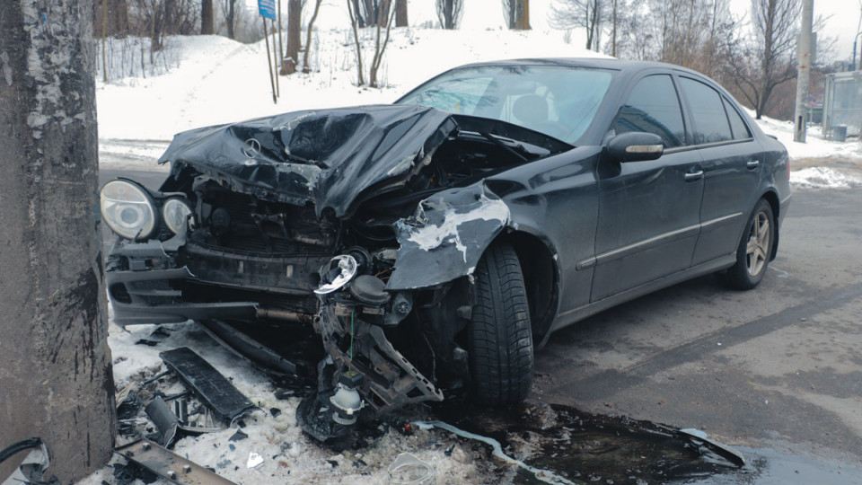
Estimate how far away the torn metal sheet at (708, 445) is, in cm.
286.9
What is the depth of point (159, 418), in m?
2.709
